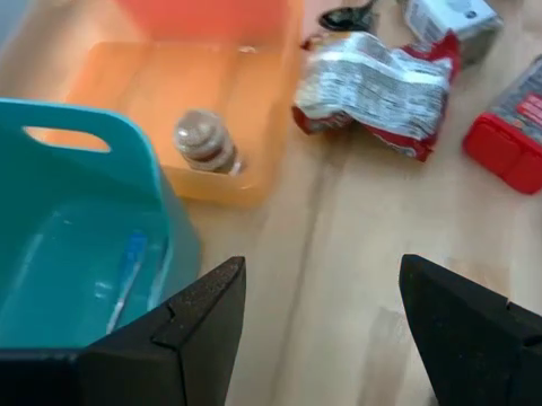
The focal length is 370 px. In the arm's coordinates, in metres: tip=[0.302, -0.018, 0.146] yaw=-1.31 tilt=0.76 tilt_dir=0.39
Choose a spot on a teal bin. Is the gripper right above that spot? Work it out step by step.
Teal bin: at (26, 226)
Where the gripper would land: (332, 323)
Error right in the picture ≈ -0.256 m
Error up in the picture ≈ 0.080 m
Picture right, in the arm's axes = (cos(yaw), sin(yaw)) = (cos(-1.31), sin(-1.31)) = (0.258, -0.966)
Picture up, in the arm's axes = (-sin(yaw), cos(yaw)) = (0.966, 0.258)
Move = error right × picture right + error up × picture up = -0.256 × (0.258, -0.966) + 0.080 × (0.966, 0.258) = (0.011, 0.268) m
Goal = tip + move = (0.302, -0.018) + (0.011, 0.268) = (0.313, 0.250) m
Length of the move = √(0.011² + 0.268²) = 0.268 m
Lined up (within 0.02 m)? 0.268 ≥ 0.02, so no
